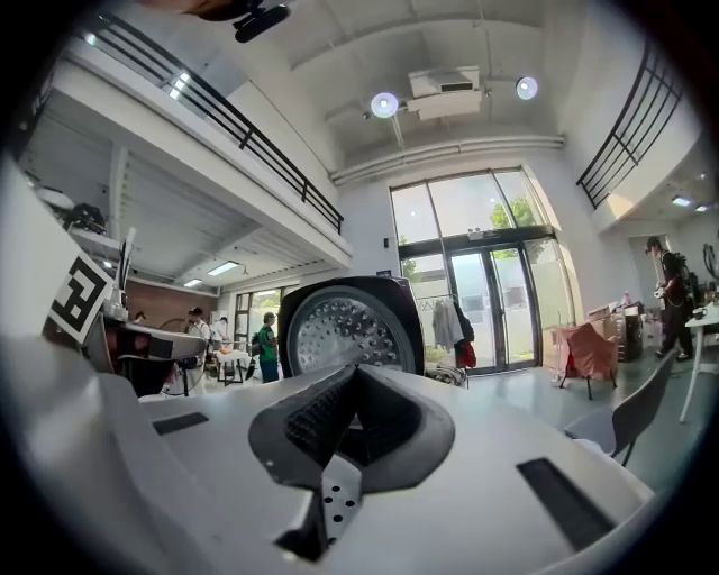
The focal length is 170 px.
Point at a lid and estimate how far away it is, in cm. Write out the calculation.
Location: (343, 325)
Opposite edges: (351, 277), (351, 356)
Apparent size = 356 − 277 = 79 px
Physical size ≈ 12.1 cm
Depth = focal length × physical size ÷ apparent size = 170 × 12.1 ÷ 79 = 26.0 cm
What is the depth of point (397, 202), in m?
3.783
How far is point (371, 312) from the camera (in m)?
0.233
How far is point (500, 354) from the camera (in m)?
2.383
